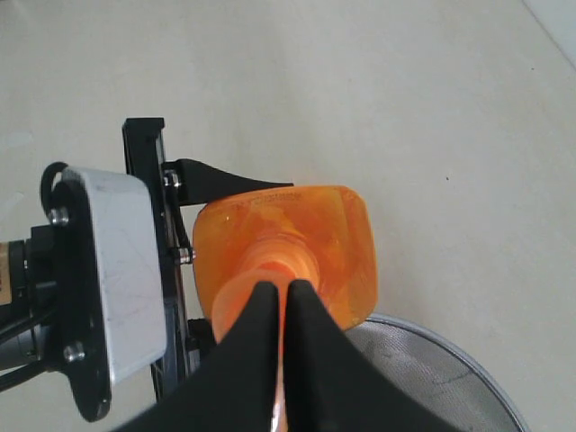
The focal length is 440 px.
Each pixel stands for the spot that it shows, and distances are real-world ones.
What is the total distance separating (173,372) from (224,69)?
36.0cm

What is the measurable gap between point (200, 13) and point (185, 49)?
0.182 ft

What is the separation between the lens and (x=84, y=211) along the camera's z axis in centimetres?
14.7

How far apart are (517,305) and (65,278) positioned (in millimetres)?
342

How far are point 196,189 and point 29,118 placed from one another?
370 mm

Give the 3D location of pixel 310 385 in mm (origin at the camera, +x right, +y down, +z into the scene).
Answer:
(4, 30, 72)

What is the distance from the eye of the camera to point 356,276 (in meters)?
0.207

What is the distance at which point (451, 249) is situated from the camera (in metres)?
0.389

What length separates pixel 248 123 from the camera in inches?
18.17

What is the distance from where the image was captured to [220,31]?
0.518 m

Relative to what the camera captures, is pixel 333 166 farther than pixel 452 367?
Yes

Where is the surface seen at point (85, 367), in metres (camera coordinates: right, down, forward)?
(-0.067, 0.057, 0.150)

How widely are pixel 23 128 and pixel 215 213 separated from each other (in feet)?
1.250

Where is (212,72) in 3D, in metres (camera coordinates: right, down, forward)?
(-0.081, -0.138, 0.494)

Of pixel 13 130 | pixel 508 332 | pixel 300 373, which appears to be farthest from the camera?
pixel 13 130

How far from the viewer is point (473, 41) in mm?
481

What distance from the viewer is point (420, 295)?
1.231 ft

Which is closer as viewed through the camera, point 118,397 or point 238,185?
point 238,185

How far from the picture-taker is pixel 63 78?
1.665 ft

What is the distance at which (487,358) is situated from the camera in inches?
13.81

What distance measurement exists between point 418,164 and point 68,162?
1.156 feet

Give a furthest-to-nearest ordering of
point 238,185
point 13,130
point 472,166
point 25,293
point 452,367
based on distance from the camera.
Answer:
point 13,130 > point 472,166 > point 452,367 > point 238,185 > point 25,293
